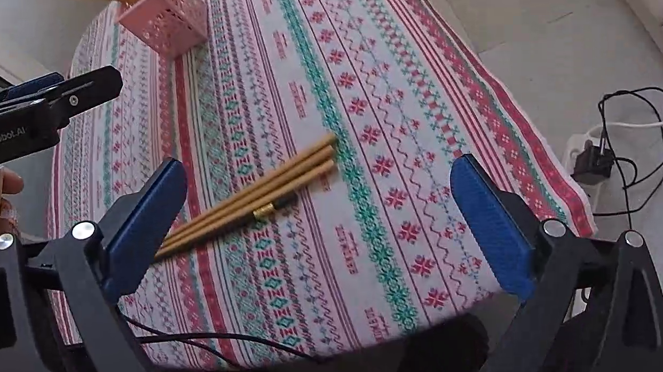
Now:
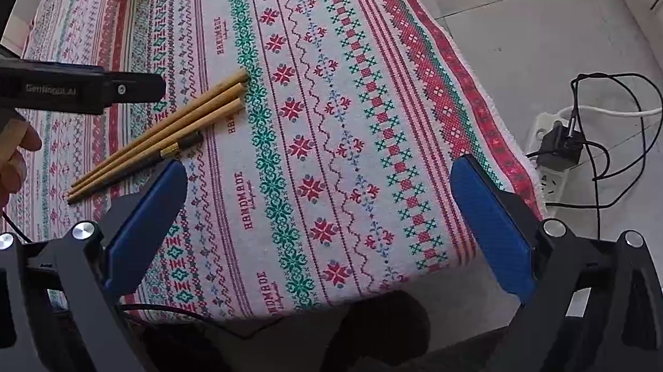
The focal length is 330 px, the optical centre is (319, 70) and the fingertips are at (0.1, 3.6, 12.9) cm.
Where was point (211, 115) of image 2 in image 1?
[304, 177]
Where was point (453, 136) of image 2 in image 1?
[520, 174]
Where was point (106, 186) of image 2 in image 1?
[190, 248]
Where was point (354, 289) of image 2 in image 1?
[451, 309]
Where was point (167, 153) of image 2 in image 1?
[261, 214]
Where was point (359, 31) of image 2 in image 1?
[434, 91]
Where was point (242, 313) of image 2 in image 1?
[350, 346]
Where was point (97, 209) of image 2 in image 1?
[181, 269]
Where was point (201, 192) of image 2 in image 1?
[302, 247]
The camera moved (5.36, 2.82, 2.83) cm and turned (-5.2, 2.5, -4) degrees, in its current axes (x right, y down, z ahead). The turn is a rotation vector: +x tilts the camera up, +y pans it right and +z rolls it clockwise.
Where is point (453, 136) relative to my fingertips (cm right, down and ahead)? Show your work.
In image 1: (520, 174)
Lens distortion: too large to triangulate
Estimated depth ≈ 18.9 cm
Right of the camera ≈ 8.3 cm
Down from the camera ≈ 4.1 cm
Offset = (right, down, depth) - fingertips = (8.3, 4.1, 18.9) - (0.1, 3.6, 12.9) = (8.2, 0.5, 6.0) cm
Would closing now pinch that exact spot? no
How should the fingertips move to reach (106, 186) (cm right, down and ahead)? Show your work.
In image 1: (190, 248)
Lens distortion: too large to triangulate
Estimated depth ≈ 24.8 cm
Right of the camera ≈ -20.0 cm
Down from the camera ≈ 11.0 cm
Offset = (right, down, depth) - fingertips = (-20.0, 11.0, 24.8) - (0.1, 3.6, 12.9) = (-20.1, 7.4, 11.9) cm
Would closing now pinch that exact spot? no
